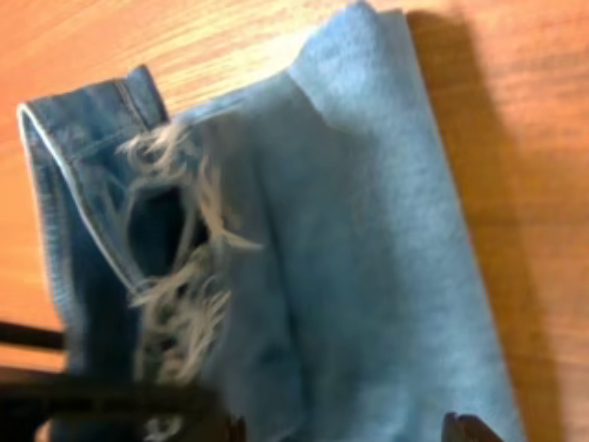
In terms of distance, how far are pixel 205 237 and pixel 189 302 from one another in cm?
2.7

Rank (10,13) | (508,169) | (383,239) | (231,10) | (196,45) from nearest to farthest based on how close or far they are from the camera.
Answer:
(508,169) < (383,239) < (231,10) < (196,45) < (10,13)

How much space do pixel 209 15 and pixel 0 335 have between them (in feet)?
0.669

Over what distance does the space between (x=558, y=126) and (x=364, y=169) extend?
3.22 inches

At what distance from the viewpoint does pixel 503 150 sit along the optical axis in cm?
23.9

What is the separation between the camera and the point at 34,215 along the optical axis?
0.514 metres

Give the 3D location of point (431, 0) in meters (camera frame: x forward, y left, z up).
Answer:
(0.254, -0.059, 0.095)

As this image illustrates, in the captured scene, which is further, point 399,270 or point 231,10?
point 231,10

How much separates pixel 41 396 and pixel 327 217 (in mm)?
147

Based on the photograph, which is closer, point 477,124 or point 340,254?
point 477,124

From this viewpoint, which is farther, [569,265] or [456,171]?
[456,171]

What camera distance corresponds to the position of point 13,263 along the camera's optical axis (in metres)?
0.549

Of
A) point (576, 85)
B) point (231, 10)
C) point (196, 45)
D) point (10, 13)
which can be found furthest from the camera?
point (10, 13)

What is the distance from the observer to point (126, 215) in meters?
0.227

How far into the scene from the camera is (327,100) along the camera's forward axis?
0.270 meters

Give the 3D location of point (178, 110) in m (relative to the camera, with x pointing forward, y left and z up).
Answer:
(0.376, 0.070, 0.068)

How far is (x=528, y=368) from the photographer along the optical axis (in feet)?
0.788

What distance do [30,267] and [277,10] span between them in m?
0.338

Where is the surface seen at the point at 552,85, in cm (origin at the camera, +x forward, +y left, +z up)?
(22.3, -10.0, 5.2)

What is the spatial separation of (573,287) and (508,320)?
0.031 m

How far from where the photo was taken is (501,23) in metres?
0.235

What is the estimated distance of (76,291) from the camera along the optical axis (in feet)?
0.739

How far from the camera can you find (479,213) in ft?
0.815
